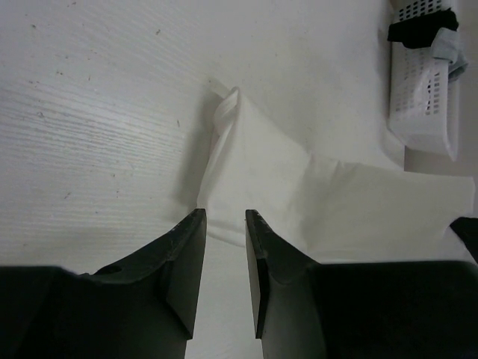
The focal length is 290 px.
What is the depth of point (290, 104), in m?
0.33
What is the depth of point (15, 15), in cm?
14.6
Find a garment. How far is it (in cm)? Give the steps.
Pixel: (415, 33)
Endpoints: (419, 17), (427, 46)
Apparent span = √((427 − 419)² + (46 − 17)²) = 30 px
Actual span ≈ 5.6 cm
Depth = focal length × actual span ÷ apparent span = 290 × 5.6 ÷ 30 = 54.1 cm
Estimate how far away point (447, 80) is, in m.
0.53
